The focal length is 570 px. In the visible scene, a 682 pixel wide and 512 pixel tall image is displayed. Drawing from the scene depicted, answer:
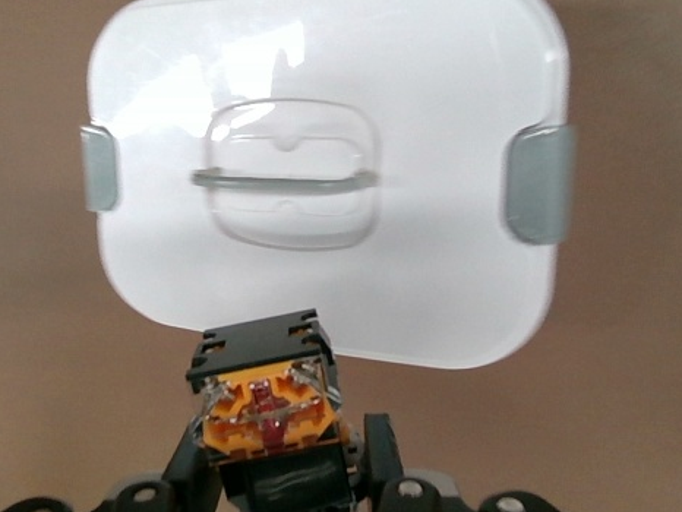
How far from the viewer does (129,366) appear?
26.12 inches

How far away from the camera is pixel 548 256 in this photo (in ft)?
1.072

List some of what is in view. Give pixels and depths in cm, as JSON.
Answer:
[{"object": "orange switch", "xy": [271, 403], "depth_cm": 13.7}]

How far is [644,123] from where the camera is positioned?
0.426 meters

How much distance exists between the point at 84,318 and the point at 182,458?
605 millimetres

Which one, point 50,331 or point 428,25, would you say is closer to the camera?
point 428,25

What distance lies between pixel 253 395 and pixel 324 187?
0.776ft

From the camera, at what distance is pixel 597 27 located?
1.388 feet

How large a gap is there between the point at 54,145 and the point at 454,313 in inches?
20.21

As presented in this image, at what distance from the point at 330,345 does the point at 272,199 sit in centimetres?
24.6

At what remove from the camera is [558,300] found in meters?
0.477

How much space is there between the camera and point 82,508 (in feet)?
2.455

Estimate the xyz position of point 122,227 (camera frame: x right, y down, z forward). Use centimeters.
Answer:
(-16.7, -2.2, 42.6)

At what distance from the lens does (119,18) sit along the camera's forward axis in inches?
15.27

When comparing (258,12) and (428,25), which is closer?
(428,25)

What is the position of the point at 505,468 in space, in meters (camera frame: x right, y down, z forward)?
(0.150, 0.194, 0.526)

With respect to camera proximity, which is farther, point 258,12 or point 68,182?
point 68,182

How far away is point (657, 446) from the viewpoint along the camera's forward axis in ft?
1.555
